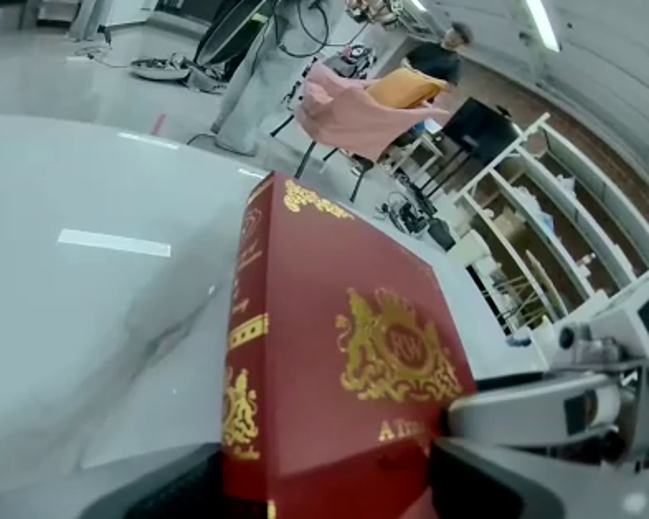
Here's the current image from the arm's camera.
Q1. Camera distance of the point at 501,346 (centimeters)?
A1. That's 48 cm.

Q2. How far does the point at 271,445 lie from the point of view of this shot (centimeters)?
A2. 6 cm from the camera.

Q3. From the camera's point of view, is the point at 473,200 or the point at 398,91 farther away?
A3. That would be the point at 473,200.

